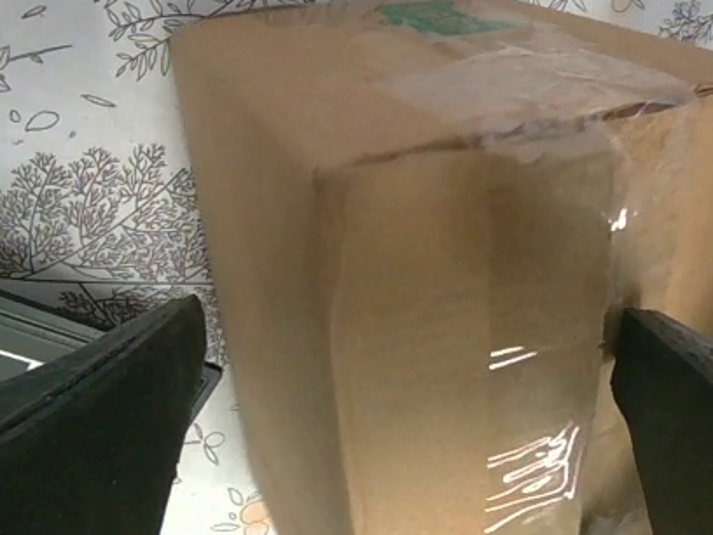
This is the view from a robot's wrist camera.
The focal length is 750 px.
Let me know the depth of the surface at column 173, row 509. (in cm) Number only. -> 27.9
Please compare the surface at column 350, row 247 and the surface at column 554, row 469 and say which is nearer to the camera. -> surface at column 350, row 247
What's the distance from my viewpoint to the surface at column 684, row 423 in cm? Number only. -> 11.2
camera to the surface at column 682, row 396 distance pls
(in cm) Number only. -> 11.2
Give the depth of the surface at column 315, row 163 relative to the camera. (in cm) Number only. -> 10.8
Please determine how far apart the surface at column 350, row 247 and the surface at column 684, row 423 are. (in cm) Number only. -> 5.8
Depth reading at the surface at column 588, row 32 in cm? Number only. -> 17.5
